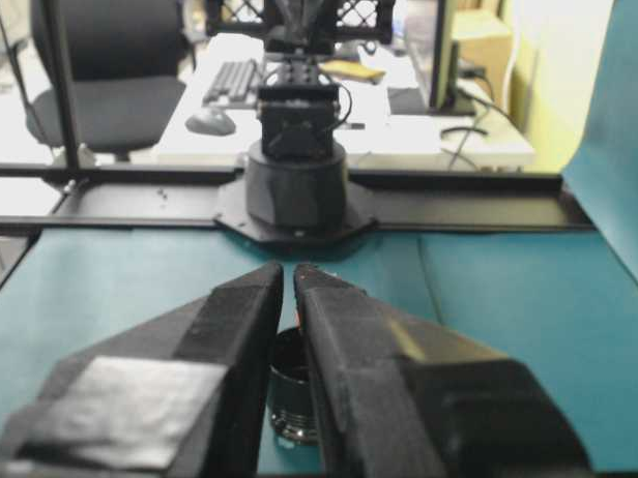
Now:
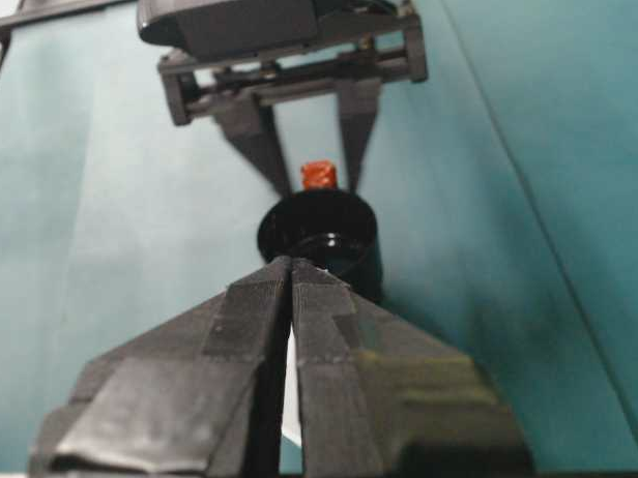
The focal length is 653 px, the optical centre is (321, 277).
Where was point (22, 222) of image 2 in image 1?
[6, 403]
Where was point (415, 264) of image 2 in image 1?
out of view
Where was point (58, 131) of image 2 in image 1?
[63, 325]
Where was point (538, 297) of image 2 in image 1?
out of view
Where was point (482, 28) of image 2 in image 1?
[462, 311]
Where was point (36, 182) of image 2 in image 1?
[30, 367]
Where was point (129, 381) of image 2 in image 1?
on the gripper
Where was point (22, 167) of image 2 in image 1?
[20, 350]
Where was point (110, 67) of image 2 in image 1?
[125, 279]
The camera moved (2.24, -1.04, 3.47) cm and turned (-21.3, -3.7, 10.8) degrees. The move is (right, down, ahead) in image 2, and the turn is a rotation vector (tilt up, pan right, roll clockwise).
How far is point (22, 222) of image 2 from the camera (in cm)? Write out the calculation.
In image 1: (6, 403)
Lens distortion: small
Corrected for the turn = (6, 403) rotated by (21.3, 3.7, -10.8) degrees = (67, 210)
Shift in x = 67 - 22 = 45 px
Pixels from centre = 67 - 321 = -254 px
Depth = (focal length × move right - pixels from centre × move ahead) / shift = (653 × 2.24 - (-254) × 3.47) / 45 = (1462.72 - (-881.38)) / 45 = 2344.1 / 45 = 52.1 cm
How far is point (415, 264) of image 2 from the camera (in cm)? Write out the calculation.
In image 1: out of view, so can't triangulate
Depth ≈ 43.4 cm
